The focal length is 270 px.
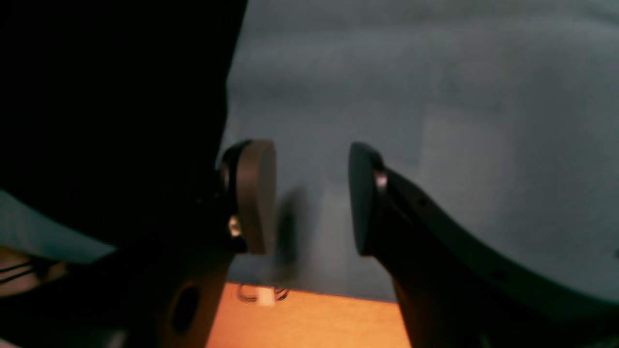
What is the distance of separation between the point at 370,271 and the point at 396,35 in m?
0.146

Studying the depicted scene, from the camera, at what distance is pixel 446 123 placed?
6.12 inches

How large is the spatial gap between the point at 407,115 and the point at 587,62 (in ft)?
0.325

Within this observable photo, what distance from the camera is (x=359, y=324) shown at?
174 mm

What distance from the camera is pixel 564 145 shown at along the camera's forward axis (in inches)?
5.79

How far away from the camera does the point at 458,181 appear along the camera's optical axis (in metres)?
0.157

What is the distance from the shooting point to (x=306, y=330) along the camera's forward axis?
0.592 ft

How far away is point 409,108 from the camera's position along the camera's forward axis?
0.518 feet

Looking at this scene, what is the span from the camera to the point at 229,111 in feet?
0.572

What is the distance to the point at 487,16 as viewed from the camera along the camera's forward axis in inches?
5.82

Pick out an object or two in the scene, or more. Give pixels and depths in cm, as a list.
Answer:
- t-shirt [111, 106]: 18.6 cm

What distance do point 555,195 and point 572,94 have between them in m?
0.057

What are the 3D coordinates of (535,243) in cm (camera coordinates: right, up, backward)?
(13.0, -4.0, -15.3)

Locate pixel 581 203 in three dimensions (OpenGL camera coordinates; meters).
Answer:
(0.153, -0.016, -0.148)

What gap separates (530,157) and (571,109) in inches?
1.30
